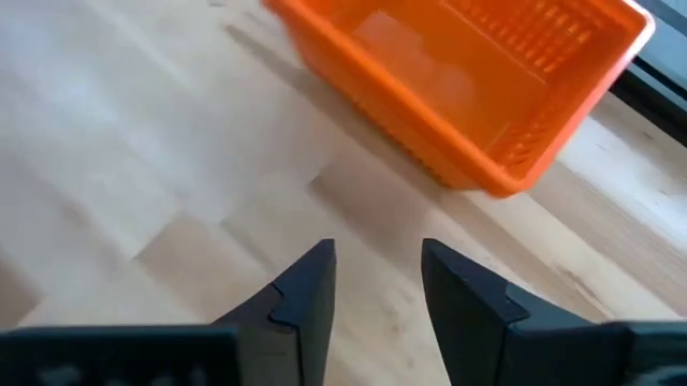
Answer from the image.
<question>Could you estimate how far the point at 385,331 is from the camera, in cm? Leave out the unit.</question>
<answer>19.1</answer>
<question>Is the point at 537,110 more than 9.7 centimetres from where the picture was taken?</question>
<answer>Yes.</answer>
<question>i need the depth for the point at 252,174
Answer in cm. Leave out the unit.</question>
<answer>20.6</answer>
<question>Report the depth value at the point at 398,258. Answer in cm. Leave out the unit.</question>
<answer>20.0</answer>
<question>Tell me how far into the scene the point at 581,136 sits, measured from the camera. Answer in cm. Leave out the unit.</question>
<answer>22.6</answer>
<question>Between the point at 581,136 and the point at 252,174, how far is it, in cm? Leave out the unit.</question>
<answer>21.1</answer>
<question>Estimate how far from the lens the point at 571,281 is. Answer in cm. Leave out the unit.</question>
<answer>20.4</answer>
